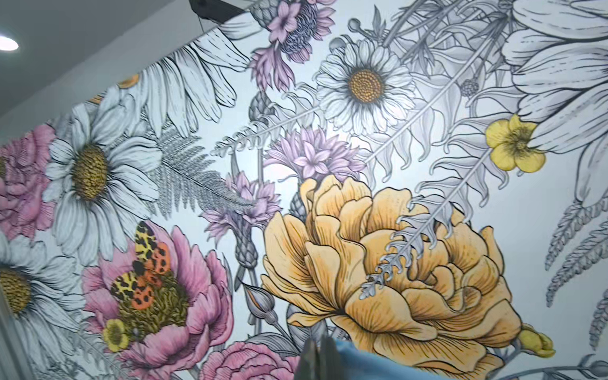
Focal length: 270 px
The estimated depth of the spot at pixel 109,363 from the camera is 53.1 centimetres.
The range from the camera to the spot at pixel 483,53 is 30.3 centimetres.
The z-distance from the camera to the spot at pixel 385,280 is 36.4 centimetres.
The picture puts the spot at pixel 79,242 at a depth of 51.9 centimetres.
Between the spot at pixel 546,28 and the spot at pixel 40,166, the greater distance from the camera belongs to the spot at pixel 40,166.
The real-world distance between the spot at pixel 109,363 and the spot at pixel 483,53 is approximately 78.2 centimetres.
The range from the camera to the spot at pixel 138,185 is 47.3 centimetres.
